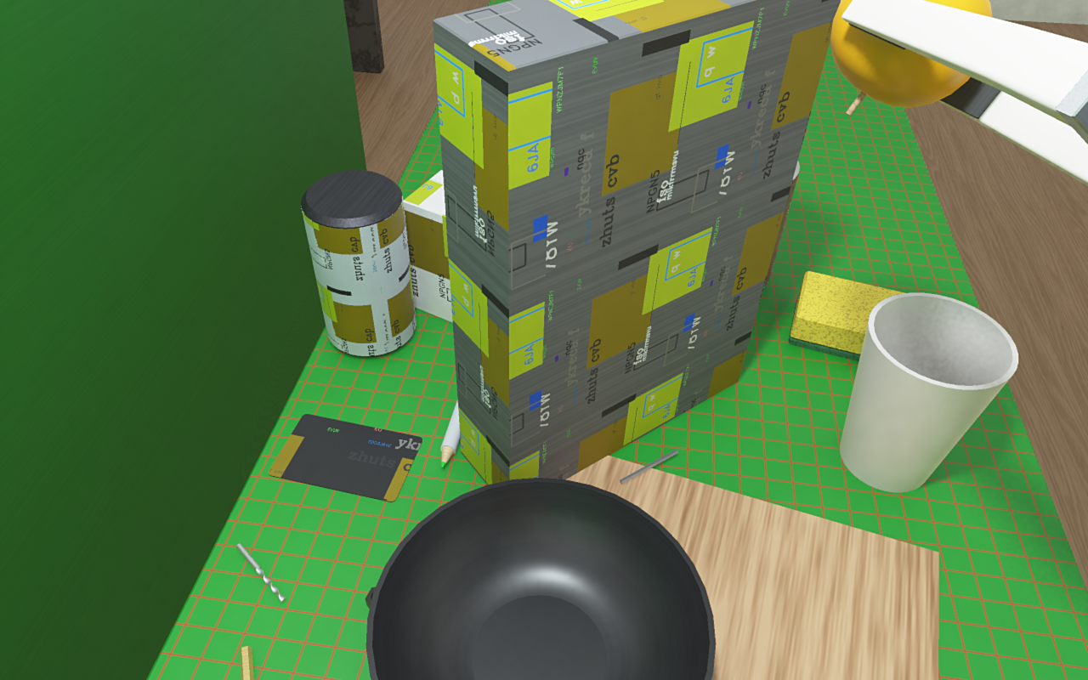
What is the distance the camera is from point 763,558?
485 mm

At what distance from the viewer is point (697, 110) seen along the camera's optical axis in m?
0.391

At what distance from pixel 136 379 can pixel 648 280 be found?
1.955 ft

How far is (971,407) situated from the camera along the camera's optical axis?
45.7 cm

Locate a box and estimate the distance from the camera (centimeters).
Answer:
[612, 210], 39.6 centimeters

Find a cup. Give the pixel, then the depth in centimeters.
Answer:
(911,405), 46.4 centimeters

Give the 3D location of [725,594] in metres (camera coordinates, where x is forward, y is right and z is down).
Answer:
(0.467, 0.103, 0.145)

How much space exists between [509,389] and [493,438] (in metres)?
0.058

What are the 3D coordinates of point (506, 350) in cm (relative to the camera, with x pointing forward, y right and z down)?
(41.4, -1.9, 0.5)

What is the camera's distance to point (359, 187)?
54.6 cm

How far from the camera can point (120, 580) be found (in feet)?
2.724

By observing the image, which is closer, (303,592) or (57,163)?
(303,592)

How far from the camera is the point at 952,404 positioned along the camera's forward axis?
0.453 m

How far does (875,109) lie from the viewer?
909mm

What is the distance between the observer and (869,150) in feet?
2.765

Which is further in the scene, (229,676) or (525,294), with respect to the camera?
(229,676)

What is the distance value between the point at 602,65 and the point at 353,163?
1.105 m

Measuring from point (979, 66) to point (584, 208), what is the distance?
0.576 ft

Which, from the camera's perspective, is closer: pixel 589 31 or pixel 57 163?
pixel 589 31
